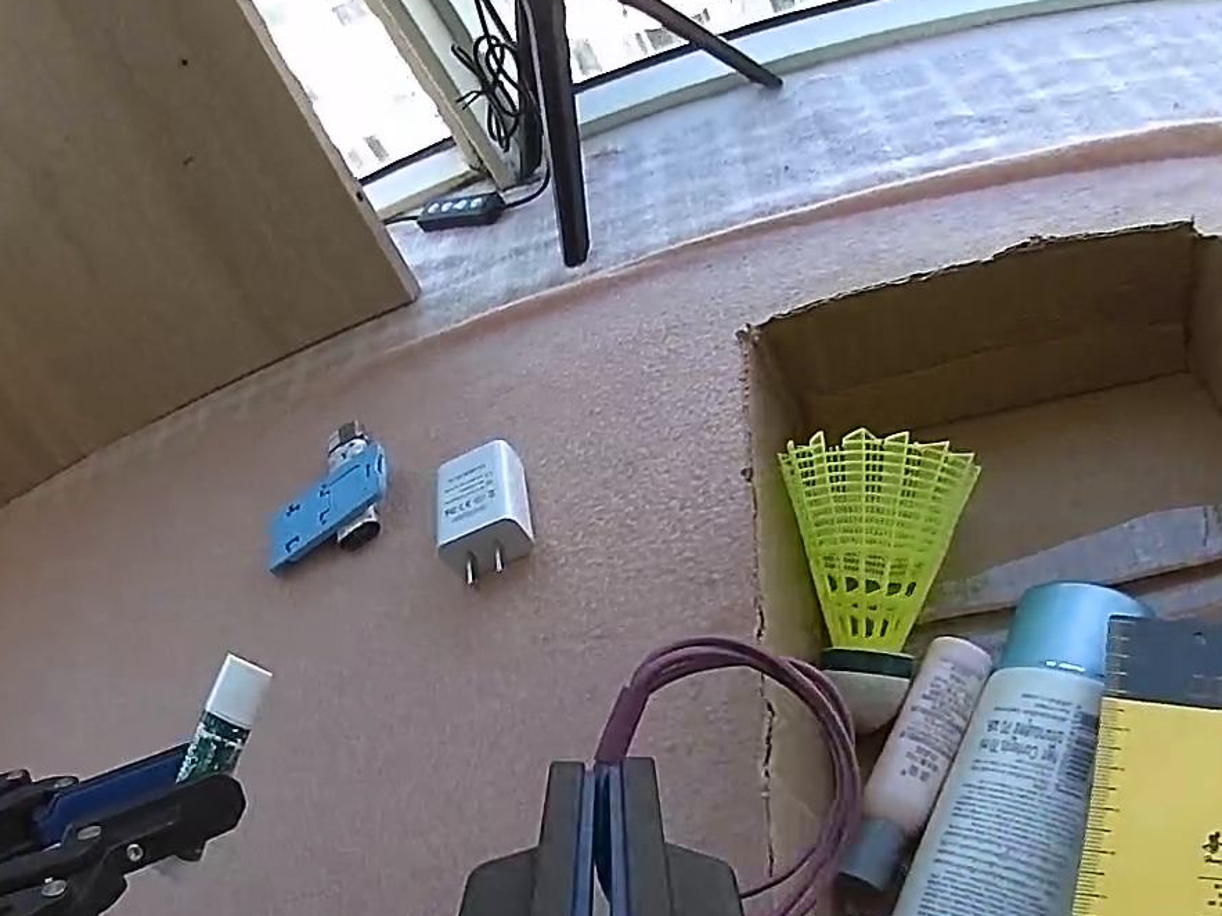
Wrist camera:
Input: The white charger: how wide? Reply in plain English.
Output: Something like 3.9 cm.
Input: Compare the white charger with the cardboard box at (1160, 432): which one is closer to the camera? Reply in plain English.
Output: Closer: the cardboard box
Input: Judging from the image, how far is the cardboard box at (1160, 432) from the white charger at (483, 512)? Reply in plain English.
Output: Straight line: 25.4 cm.
